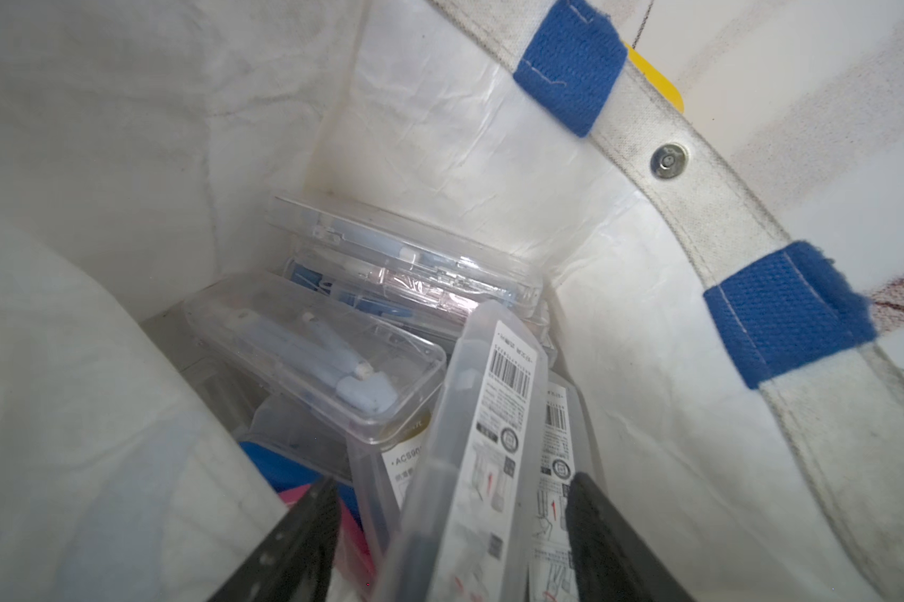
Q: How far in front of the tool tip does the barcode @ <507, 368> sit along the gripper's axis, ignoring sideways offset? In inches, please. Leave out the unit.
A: 2.3
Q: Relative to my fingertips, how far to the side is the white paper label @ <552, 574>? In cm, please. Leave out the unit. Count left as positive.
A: -3.8
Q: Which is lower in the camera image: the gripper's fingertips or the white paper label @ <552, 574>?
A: the white paper label @ <552, 574>
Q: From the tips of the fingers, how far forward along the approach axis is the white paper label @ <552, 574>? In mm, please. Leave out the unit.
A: 12
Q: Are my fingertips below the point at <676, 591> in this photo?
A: no
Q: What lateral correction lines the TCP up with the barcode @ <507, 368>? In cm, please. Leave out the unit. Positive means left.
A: -2.5
